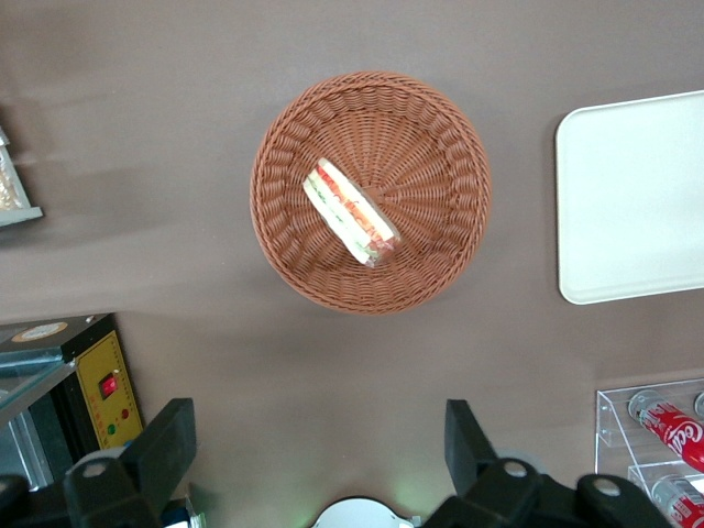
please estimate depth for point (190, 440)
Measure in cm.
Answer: 14.6 cm
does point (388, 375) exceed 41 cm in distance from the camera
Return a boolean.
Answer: True
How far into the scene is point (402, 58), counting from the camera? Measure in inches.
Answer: 20.8 in
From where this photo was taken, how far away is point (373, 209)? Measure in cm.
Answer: 47.5 cm
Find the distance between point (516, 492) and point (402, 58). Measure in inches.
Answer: 21.0 in
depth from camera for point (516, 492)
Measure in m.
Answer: 0.096 m
